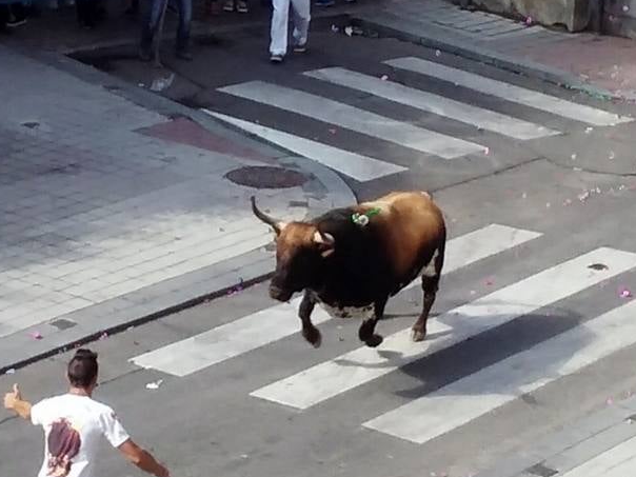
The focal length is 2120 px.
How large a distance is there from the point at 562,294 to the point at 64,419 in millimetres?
6096

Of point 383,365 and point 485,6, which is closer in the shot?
point 383,365

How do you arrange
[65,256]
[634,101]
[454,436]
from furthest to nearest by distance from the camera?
[634,101] → [65,256] → [454,436]

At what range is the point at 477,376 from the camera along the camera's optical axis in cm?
1348

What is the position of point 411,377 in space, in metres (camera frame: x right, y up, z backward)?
(0.59, -0.88, -13.44)

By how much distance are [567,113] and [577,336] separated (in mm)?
6028

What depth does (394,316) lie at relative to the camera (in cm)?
1450

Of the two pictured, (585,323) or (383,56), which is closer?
(585,323)

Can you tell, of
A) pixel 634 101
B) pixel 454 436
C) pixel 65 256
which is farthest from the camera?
pixel 634 101

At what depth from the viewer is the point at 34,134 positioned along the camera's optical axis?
18110 millimetres

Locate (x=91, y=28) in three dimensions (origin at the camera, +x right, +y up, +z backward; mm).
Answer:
(-2299, 2123, -21510)

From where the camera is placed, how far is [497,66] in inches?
844

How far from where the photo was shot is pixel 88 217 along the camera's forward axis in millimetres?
16164

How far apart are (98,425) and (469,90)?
11476 mm

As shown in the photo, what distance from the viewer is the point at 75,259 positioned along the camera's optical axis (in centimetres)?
1525

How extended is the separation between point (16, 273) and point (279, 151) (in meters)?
3.78

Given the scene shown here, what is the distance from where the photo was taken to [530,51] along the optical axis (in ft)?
71.9

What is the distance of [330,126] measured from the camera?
18980 mm

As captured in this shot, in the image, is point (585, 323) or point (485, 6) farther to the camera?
point (485, 6)

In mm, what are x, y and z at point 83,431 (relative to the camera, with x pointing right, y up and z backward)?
(-1050, -863, -9576)

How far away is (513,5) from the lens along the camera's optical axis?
23194 millimetres

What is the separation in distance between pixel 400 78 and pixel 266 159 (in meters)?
3.28

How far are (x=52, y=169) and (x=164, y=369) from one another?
13.8 feet
